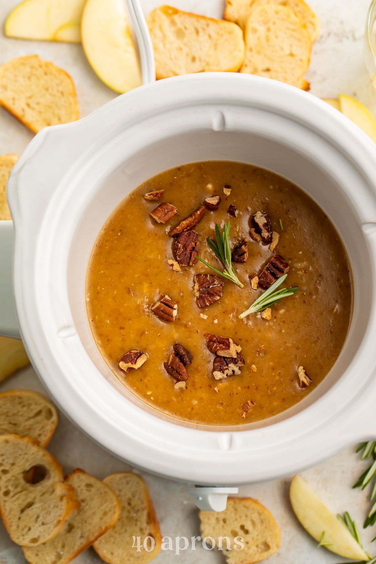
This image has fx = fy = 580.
Order the creamy orange dip and the apple slice with peel located at [322, 521] by distance to the camera: which is closest? The creamy orange dip.
depth from camera for the rosemary sprig located at [223, 253]
I need it in centimetres. 32.4 centimetres.
The apple slice with peel located at [322, 521] from the chopped pecan piece located at [221, 346], distance (centimetres)? 17.3 centimetres.
How far off is the creamy orange dip located at [258, 337] from the rosemary sprig located at [223, 253] (centimetres)? 5.1 centimetres.
